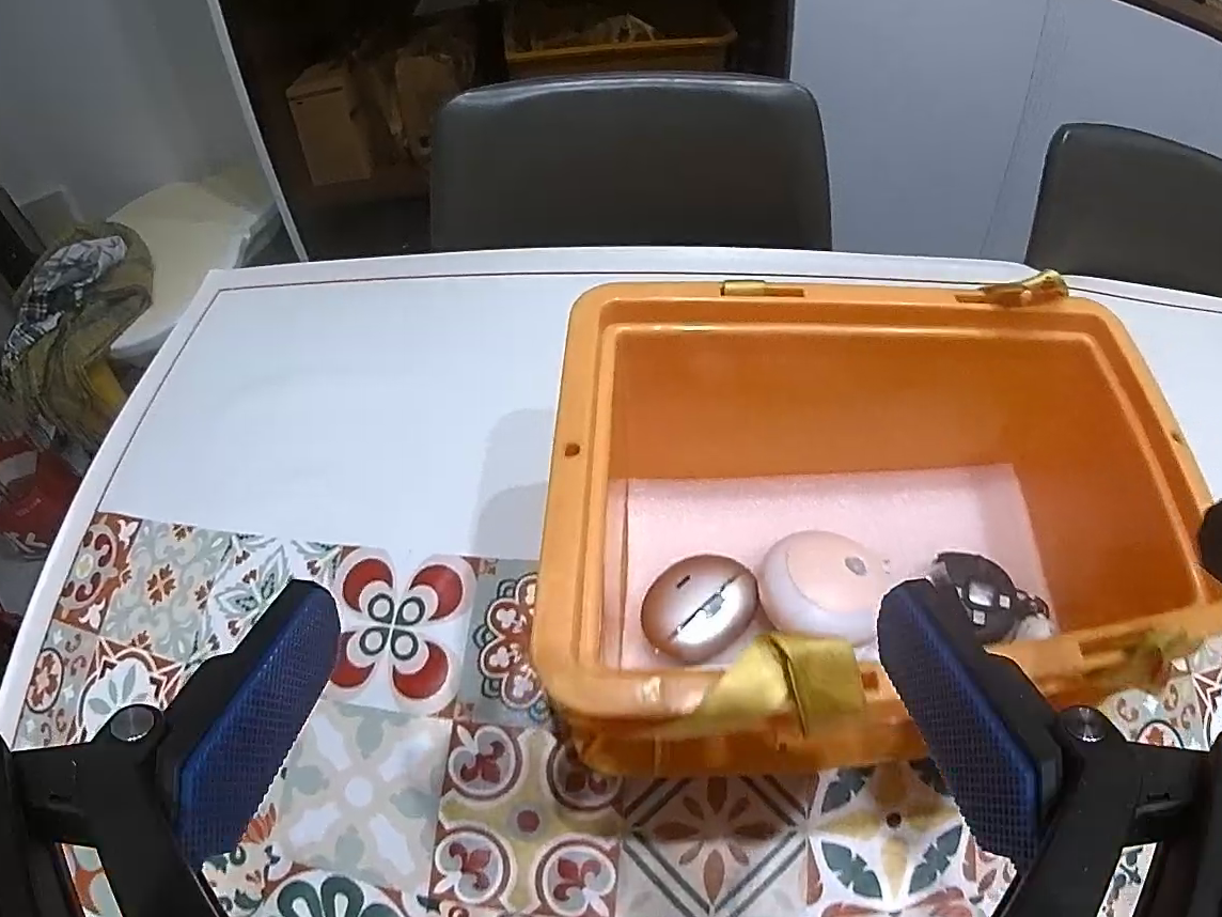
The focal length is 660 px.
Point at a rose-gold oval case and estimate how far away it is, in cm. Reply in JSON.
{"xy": [699, 606], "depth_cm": 30.5}
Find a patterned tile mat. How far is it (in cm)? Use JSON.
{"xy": [507, 848], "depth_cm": 26.4}
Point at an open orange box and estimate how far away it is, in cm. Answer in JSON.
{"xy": [1107, 356], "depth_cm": 27.3}
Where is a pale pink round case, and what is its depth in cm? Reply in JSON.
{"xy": [819, 580], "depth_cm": 29.3}
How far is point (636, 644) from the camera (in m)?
0.33
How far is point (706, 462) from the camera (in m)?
0.37
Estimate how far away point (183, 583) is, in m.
0.36
